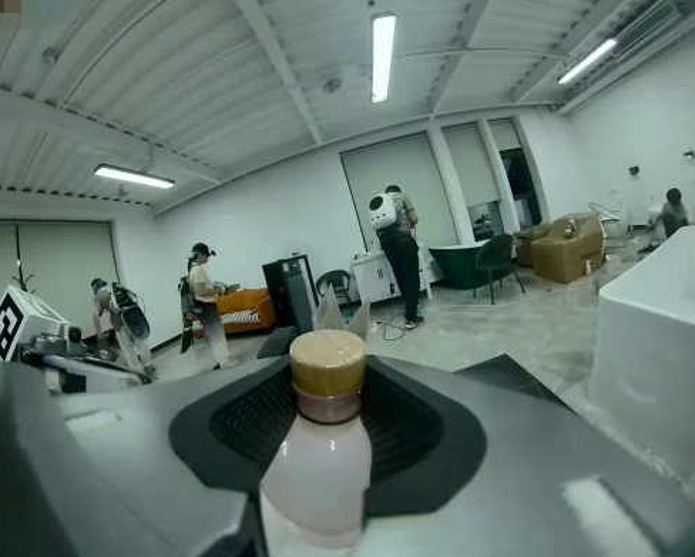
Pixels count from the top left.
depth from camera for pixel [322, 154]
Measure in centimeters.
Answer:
Close to 313.9 centimeters.
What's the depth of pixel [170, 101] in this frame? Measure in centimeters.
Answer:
It's 126.4 centimeters away.
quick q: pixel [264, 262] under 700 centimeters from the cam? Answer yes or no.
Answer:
yes
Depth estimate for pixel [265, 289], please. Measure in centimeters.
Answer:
It's 336.4 centimeters away.
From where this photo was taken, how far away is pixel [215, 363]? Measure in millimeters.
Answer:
Estimated at 2396 millimeters.
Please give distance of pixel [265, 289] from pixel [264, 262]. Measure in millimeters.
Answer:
I get 466 millimeters.
